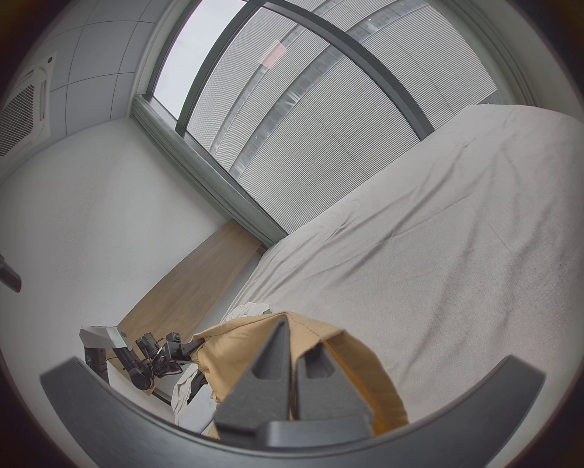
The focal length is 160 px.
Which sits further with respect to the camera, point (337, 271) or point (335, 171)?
point (335, 171)

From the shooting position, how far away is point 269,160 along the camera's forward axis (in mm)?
1221

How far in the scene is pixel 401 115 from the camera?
0.74 m

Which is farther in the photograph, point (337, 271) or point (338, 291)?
point (337, 271)

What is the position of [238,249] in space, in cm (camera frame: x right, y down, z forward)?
(-48.0, 13.0, 136.6)

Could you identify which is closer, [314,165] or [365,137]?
[365,137]

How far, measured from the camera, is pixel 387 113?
0.76 metres

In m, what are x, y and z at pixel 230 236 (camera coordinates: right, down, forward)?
(-0.557, 0.019, 1.386)

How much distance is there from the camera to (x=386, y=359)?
0.18 m

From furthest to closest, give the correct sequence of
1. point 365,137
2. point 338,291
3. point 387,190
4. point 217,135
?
point 217,135, point 365,137, point 387,190, point 338,291

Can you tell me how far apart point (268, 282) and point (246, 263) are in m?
0.58

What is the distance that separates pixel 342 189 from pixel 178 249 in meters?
1.36

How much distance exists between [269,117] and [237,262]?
1194 millimetres

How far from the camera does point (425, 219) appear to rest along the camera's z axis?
31.8 centimetres

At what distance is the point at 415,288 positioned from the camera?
23.0 cm

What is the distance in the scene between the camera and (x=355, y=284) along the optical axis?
0.36m

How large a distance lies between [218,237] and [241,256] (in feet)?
0.85

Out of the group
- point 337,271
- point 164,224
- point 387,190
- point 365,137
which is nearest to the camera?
point 337,271

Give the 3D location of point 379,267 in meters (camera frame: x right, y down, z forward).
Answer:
(0.209, 0.077, 0.341)

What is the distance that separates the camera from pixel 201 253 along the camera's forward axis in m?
1.14

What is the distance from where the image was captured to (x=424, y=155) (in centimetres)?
52.1

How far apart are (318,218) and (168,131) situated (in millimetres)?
1660

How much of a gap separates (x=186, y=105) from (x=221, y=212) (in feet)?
3.81
